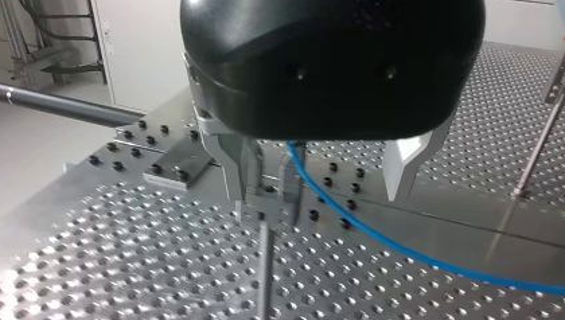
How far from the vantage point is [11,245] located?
0.331 meters

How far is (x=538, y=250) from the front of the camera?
0.361 metres

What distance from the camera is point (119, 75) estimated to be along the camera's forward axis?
193.7 centimetres

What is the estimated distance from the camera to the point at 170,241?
345 millimetres

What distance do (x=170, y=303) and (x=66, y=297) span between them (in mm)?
74

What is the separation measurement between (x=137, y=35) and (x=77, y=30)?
0.602m

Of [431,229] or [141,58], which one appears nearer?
[431,229]

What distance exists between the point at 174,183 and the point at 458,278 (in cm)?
27.4

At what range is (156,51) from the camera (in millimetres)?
1793

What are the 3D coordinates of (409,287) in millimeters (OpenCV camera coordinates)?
(100, 100, 317)

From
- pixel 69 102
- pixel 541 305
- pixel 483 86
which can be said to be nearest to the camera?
pixel 541 305

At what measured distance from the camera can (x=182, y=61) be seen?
1.773 m

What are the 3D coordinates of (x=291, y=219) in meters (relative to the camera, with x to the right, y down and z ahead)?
(0.004, 0.030, 0.205)

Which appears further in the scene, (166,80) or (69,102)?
(166,80)

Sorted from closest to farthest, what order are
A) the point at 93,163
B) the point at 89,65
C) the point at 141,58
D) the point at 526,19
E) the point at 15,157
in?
the point at 93,163
the point at 526,19
the point at 15,157
the point at 141,58
the point at 89,65

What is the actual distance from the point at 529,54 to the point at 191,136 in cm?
77.8

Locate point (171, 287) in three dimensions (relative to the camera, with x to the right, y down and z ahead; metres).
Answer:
(-0.083, 0.095, 0.305)

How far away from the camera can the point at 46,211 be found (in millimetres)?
368

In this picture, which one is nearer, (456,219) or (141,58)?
(456,219)

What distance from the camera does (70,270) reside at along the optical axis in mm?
313

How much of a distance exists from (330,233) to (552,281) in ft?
0.606

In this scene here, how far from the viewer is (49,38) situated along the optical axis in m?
2.138

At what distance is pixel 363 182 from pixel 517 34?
44.42 inches
